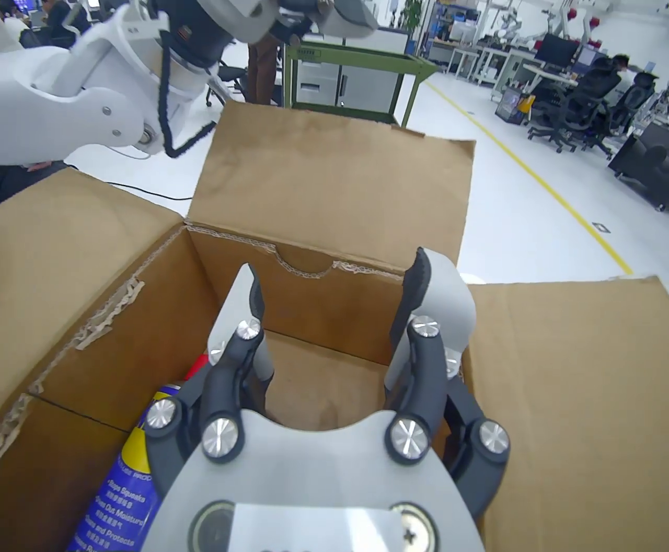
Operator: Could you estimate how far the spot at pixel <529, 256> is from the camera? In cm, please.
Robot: 144.4 cm.
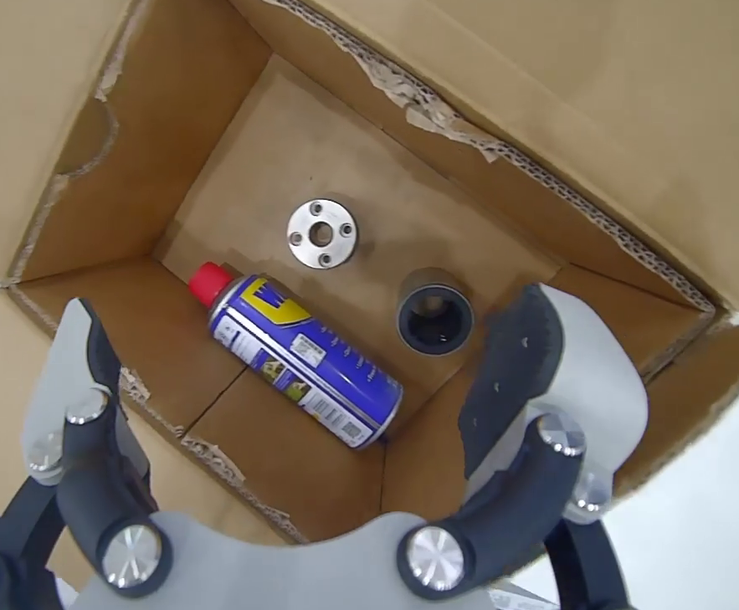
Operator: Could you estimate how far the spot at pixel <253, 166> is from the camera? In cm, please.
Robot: 34.9 cm.
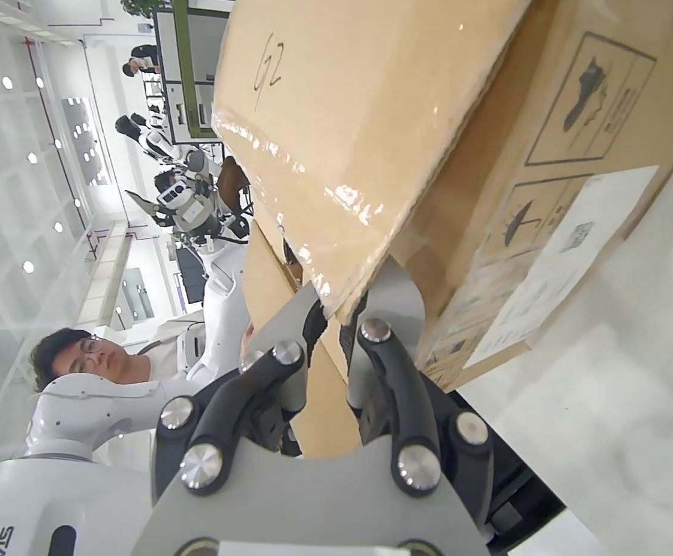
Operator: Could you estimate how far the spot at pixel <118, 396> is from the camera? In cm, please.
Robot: 47.1 cm.
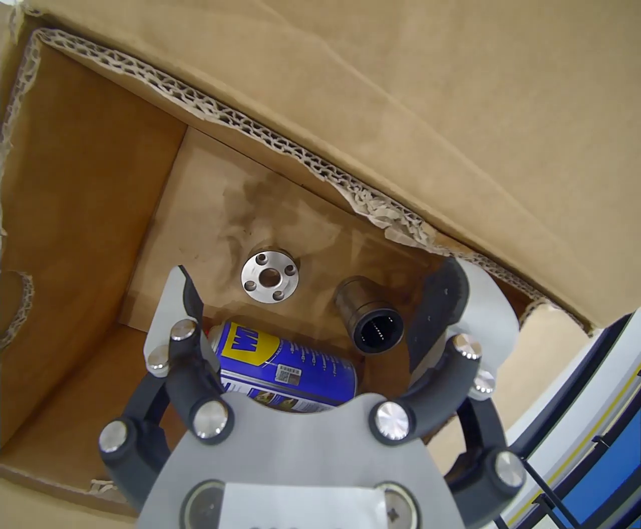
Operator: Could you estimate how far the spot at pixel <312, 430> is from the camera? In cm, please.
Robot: 5.3 cm.
